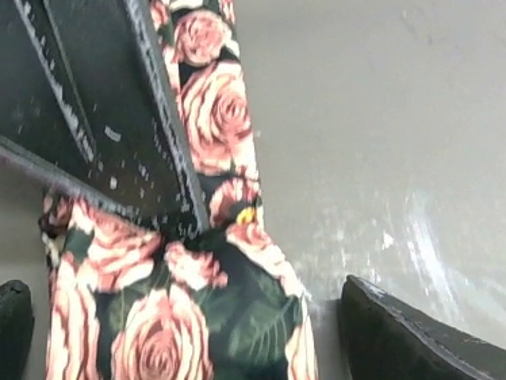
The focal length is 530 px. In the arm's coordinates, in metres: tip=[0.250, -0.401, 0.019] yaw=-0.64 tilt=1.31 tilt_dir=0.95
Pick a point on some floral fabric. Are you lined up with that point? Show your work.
Floral fabric: at (180, 342)
Going straight down, the gripper lands at: (183, 293)
Offset right in the image ≈ 0.002 m
Offset up in the image ≈ -0.022 m
Image right, in the arm's axes = (cos(yaw), sin(yaw)) = (cos(-0.64), sin(-0.64)) = (0.802, -0.597)
Image up, in the arm's axes = (-sin(yaw), cos(yaw)) = (0.597, 0.802)
Move = offset right × image right + offset up × image up = 0.002 × (0.802, -0.597) + (-0.022) × (0.597, 0.802) = (-0.012, -0.019) m
Target = tip + move = (0.250, -0.401) + (-0.012, -0.019) = (0.238, -0.420) m
Distance to move = √((-0.012)² + (-0.019)²) = 0.022 m
Lined up (within 0.02 m)? 0.022 ≥ 0.02, so no
